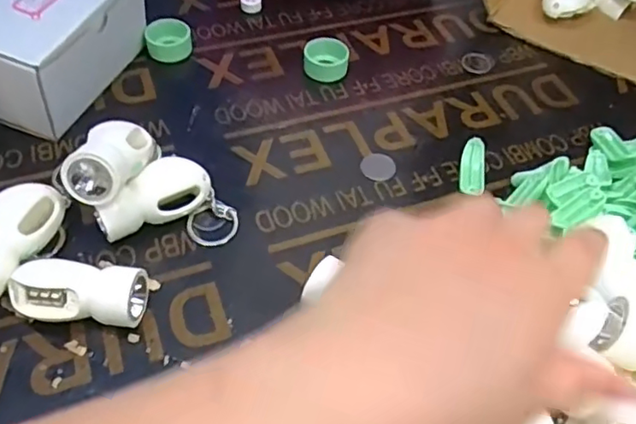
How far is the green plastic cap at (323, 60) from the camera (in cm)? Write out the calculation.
Edges: (302, 59), (349, 59)
True size ≈ 3.5 cm
Size in pixels = 349 − 302 = 47 px
Focal length ≈ 590 px
Depth = focal length × true size / size in pixels = 590 × 3.5 / 47 = 43.9 cm
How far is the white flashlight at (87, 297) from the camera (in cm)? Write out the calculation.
Edges: (7, 286), (148, 297)
True size ≈ 7.2 cm
Size in pixels = √((148 − 7)² + (297 − 286)²) = 141 px
Depth = focal length × true size / size in pixels = 590 × 7.2 / 141 = 30.1 cm
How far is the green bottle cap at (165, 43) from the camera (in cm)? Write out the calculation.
Edges: (144, 40), (192, 40)
True size ≈ 3.6 cm
Size in pixels = 192 − 144 = 48 px
Depth = focal length × true size / size in pixels = 590 × 3.6 / 48 = 44.2 cm
